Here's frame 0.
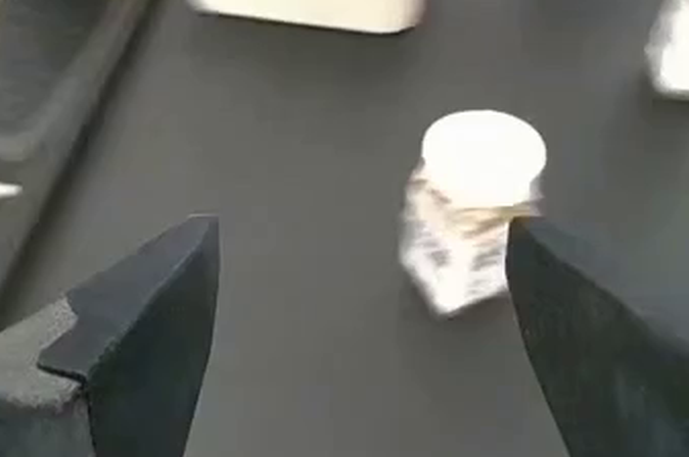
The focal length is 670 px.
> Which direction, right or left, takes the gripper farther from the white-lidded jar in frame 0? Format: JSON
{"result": "left"}
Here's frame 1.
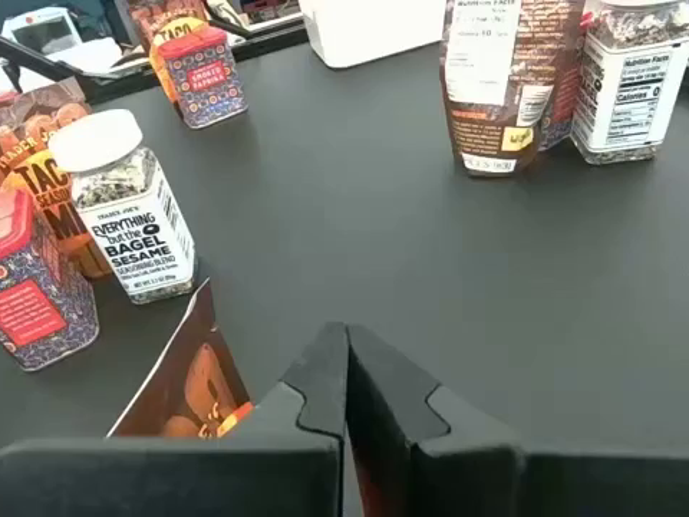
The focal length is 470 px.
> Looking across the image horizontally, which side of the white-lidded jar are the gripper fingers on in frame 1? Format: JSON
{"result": "right"}
